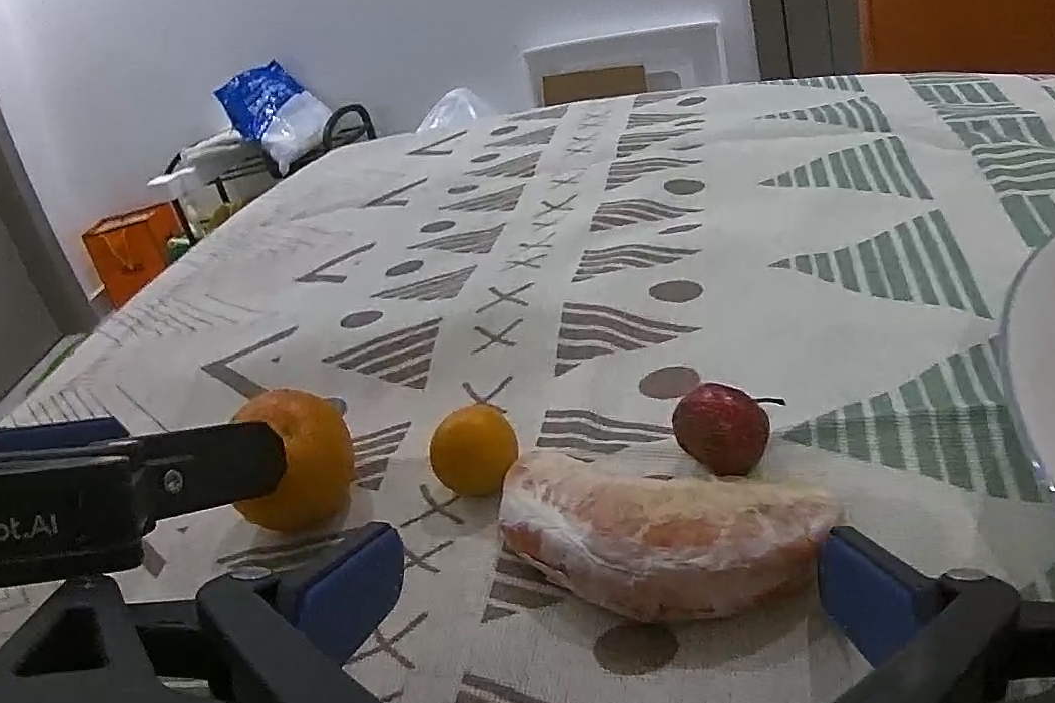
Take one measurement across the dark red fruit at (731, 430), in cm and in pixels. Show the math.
Actual size ≈ 2.5 cm
Opposite edges: (675, 409), (767, 444)
Size in the image = √((767 − 675)² + (444 − 409)²) = 98 px
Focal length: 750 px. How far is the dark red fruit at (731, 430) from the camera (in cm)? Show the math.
Distance = focal length × actual size / size in the image = 750 × 2.5 / 98 = 19.1 cm
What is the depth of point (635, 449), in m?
0.208
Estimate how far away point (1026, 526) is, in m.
0.154
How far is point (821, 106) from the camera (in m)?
0.405
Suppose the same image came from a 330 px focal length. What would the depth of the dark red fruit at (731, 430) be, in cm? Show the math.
Distance = focal length × actual size / size in the image = 330 × 2.5 / 98 = 8.4 cm
